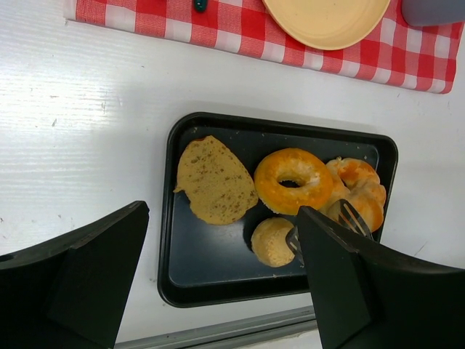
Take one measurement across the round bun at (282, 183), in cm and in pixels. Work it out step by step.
True size ≈ 9.4 cm
Opposite edges: (256, 190), (329, 172)
Apparent size = √((329 - 256)² + (190 - 172)²) = 75 px
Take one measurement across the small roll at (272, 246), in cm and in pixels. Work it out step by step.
True size ≈ 6.3 cm
Opposite edges: (271, 218), (273, 267)
Apparent size = √((273 - 271)² + (267 - 218)²) = 49 px
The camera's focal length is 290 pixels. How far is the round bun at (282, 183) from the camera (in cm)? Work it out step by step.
Depth = focal length × true size / apparent size = 290 × 9.4 / 75 = 36.3 cm
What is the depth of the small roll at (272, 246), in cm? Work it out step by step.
Depth = focal length × true size / apparent size = 290 × 6.3 / 49 = 37.3 cm
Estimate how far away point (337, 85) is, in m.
0.39
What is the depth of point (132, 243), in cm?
12.9
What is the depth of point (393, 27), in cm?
38.7
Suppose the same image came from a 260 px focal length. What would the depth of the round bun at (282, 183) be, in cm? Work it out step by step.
Depth = focal length × true size / apparent size = 260 × 9.4 / 75 = 32.6 cm
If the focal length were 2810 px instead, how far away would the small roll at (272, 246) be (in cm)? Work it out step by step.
Depth = focal length × true size / apparent size = 2810 × 6.3 / 49 = 361.3 cm
